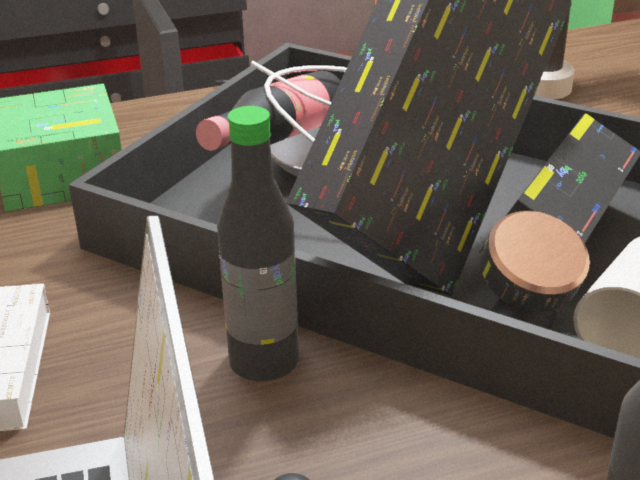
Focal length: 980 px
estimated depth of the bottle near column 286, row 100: 1.006 m
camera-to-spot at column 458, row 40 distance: 0.828 m
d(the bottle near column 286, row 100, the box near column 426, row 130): 0.231 m
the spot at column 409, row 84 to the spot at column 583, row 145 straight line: 0.247 m
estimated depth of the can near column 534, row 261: 0.793 m
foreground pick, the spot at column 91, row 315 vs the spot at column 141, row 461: The spot at column 141, row 461
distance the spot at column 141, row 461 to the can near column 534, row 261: 0.352 m
